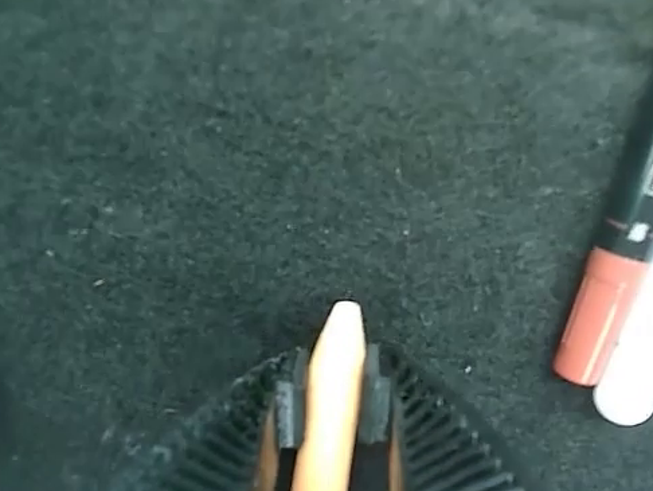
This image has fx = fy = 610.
The distance separating the red cap at column 601, row 318 and the orange pencil at column 327, row 408 is roughly 62 mm.
From the viewpoint of this photo, the orange pencil at column 327, row 408 is 122 mm away.
Measured in 3D, the distance from pixel column 116, row 77 to pixel column 62, row 53 is 12 mm.
From the viewpoint of this photo, the red cap at column 601, row 318 is 130 mm away.
In camera coordinates, pixel column 300, row 117 has a depth of 126 mm.
For pixel column 62, row 53 versus pixel column 15, row 478, closer to the camera is pixel column 62, row 53.
Between pixel column 418, row 451 and pixel column 116, row 77, the lens is nearest to pixel column 418, row 451.
The actual distance between pixel column 15, row 478 and pixel column 300, row 117 is close to 113 mm.
